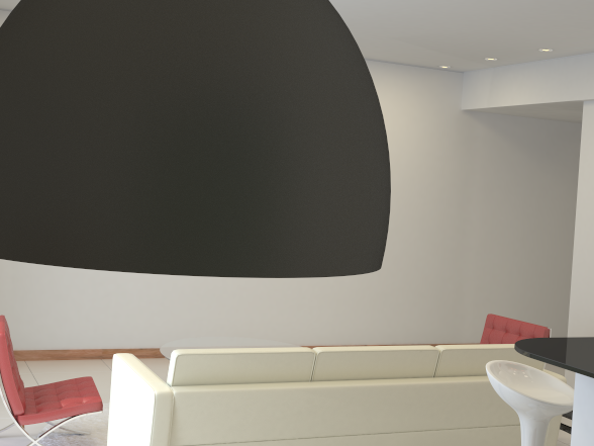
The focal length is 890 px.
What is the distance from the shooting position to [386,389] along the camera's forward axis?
4970mm

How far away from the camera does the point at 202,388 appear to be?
15.0 ft

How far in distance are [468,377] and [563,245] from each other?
19.7 ft

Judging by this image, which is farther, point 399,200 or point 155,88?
point 399,200

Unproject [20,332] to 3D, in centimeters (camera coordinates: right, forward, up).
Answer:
(-254, 835, -100)

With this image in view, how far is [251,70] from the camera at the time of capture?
1002mm

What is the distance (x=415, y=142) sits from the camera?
9880 millimetres

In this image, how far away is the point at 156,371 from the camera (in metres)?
8.28

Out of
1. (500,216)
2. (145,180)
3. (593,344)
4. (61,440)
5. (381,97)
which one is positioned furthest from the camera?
(500,216)

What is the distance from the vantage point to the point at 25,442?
5944 millimetres

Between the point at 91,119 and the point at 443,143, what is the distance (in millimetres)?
9282

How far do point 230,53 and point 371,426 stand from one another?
13.9 feet

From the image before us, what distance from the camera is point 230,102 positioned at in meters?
0.98

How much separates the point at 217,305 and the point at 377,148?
807 cm

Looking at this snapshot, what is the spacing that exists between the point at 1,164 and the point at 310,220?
0.35 metres

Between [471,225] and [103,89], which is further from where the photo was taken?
[471,225]

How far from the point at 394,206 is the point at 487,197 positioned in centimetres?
123

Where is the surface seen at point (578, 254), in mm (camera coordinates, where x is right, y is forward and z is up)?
(2644, 8360, -293)

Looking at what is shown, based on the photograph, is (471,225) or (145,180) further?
(471,225)

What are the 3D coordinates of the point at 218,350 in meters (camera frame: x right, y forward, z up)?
(-0.40, 4.65, -0.65)

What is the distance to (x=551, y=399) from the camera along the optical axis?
4.14 m

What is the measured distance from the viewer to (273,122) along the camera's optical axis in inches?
39.4

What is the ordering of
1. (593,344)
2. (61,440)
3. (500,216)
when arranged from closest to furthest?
(593,344), (61,440), (500,216)
